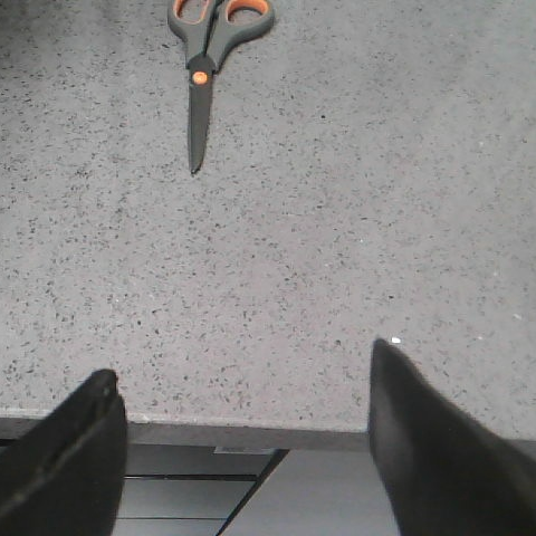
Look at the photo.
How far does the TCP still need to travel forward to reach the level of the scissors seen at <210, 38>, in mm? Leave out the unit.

334

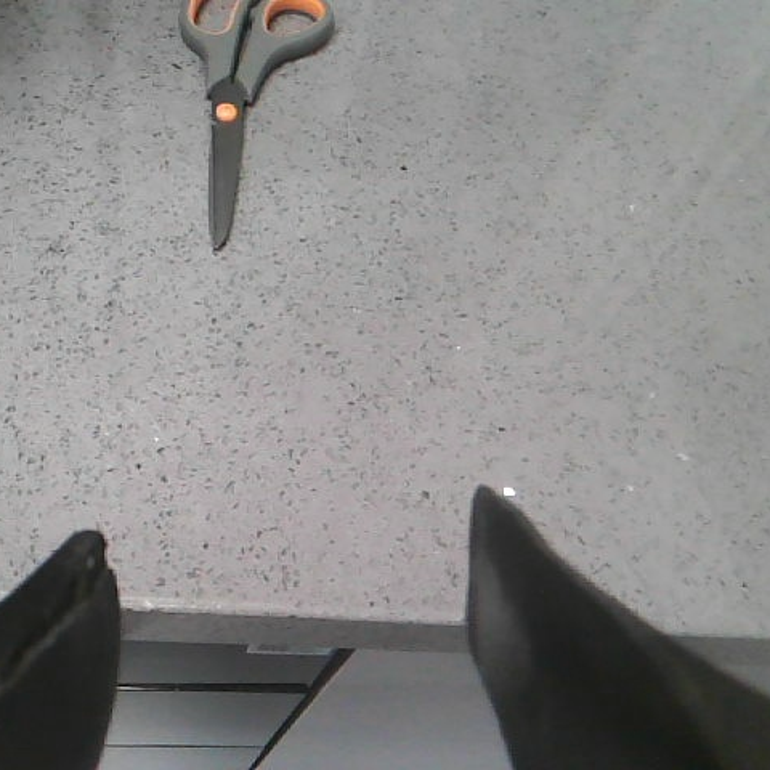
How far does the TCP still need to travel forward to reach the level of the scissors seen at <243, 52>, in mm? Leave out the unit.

336

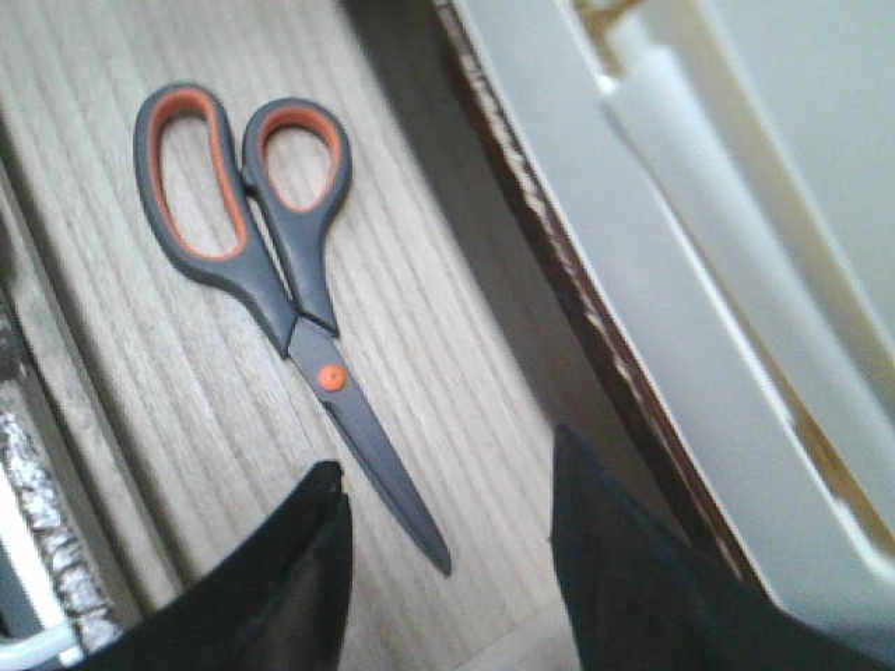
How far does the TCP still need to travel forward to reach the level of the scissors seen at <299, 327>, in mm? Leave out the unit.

131

